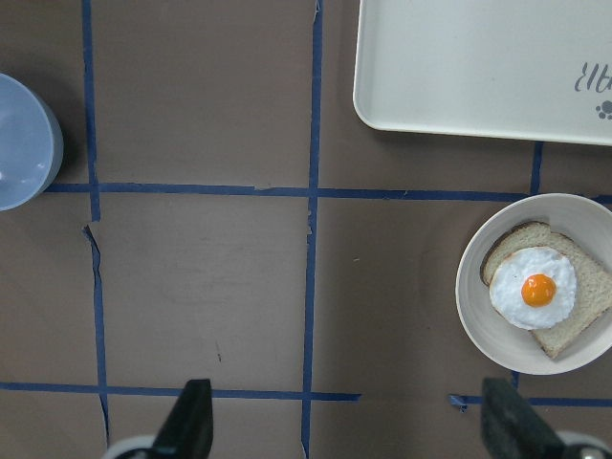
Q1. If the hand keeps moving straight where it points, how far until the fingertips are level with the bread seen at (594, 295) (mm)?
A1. 316 mm forward.

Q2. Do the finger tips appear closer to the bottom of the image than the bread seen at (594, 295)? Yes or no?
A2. Yes.

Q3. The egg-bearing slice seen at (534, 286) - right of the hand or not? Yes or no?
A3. yes

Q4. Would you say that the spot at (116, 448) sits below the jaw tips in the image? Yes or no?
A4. Yes.

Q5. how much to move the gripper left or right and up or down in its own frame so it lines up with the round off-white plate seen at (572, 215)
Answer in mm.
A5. Shift 267 mm right and 38 mm up.

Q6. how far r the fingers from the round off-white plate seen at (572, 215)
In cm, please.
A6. That's about 42 cm.

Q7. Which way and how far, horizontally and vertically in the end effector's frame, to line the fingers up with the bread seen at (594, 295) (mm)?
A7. Aligning the claw with the bread seen at (594, 295) in the tool frame takes 293 mm right and 48 mm down.

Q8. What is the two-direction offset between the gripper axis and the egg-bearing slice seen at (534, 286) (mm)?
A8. Move the gripper 222 mm right and 35 mm down.

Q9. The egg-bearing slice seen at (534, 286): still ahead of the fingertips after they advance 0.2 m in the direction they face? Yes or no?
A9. yes

